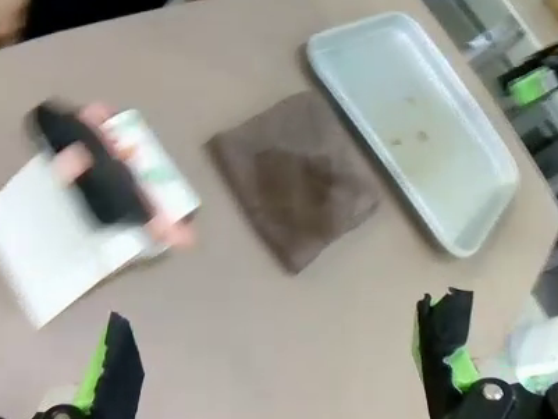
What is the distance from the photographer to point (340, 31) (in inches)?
27.03

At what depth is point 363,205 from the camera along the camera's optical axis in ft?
1.858

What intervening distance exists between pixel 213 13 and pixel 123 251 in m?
0.394

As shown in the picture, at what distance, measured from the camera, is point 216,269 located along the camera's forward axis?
457mm

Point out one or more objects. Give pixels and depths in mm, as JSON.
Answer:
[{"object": "table", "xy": [290, 294], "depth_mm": 488}]

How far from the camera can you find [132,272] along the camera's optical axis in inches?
16.28

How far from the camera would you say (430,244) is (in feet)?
2.077

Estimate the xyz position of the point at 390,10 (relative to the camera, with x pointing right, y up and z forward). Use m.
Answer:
(0.203, 0.362, 0.850)

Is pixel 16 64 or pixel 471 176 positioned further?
pixel 471 176

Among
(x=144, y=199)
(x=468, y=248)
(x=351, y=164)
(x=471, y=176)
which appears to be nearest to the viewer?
(x=144, y=199)

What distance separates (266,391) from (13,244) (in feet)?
0.823

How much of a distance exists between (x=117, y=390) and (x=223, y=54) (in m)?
0.511

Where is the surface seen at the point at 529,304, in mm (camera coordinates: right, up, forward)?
(518, -200, 941)

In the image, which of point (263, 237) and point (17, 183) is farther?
point (263, 237)

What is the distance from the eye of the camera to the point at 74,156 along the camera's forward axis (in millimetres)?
262

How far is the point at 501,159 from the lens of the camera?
0.808 metres

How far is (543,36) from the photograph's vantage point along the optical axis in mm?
1748

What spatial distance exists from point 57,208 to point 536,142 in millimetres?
2284
